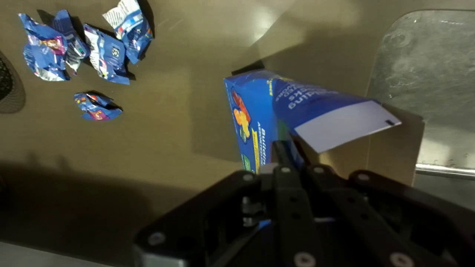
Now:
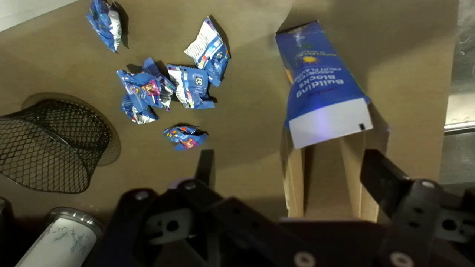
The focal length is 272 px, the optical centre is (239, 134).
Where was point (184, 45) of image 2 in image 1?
[105, 8]
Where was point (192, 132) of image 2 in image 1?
[104, 104]
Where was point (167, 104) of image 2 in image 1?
[74, 68]
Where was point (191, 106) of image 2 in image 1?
[105, 76]
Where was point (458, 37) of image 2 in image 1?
[389, 81]
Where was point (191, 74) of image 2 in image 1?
[108, 42]
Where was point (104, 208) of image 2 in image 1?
[1, 158]
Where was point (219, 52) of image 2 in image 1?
[138, 28]
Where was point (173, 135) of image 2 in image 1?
[81, 102]
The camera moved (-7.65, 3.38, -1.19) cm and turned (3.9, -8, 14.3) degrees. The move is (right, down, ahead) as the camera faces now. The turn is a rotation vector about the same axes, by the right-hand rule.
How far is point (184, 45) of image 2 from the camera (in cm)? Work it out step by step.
Same point in image 1: (105, 8)
Lens distortion: small
With the camera's turn undone = (105, 8) rotated by (-3.9, 8, -14.3) degrees = (130, 66)
Parallax in x = 130 - 184 = -54 px
Pixels from centre = 130 - 239 = -109 px
Depth = (focal length * move right - pixels from centre * move ahead) / parallax = (272 * (-7.65) - (-109) * (-1.19)) / (-54) = (-2080.8 - 129.71) / (-54) = -2210.51 / (-54) = 40.9 cm
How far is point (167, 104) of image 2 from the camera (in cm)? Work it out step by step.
Same point in image 1: (74, 68)
Lens distortion: small
With the camera's turn undone = (74, 68) rotated by (-3.9, 8, -14.3) degrees = (115, 126)
Parallax in x = 115 - 167 = -52 px
Pixels from centre = 115 - 239 = -124 px
Depth = (focal length * move right - pixels from centre * move ahead) / parallax = (272 * (-7.65) - (-124) * (-1.19)) / (-52) = (-2080.8 - 147.56) / (-52) = -2228.36 / (-52) = 42.9 cm
